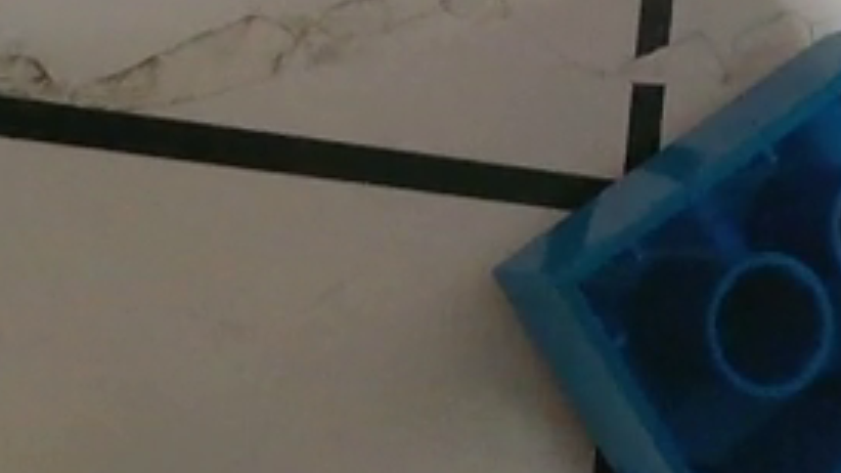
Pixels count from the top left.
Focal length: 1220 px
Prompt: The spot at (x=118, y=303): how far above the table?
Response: It's 0.0 inches up.

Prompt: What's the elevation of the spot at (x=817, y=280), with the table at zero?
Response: Its height is 0.9 inches.

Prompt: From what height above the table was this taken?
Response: The camera is at 4.8 inches.

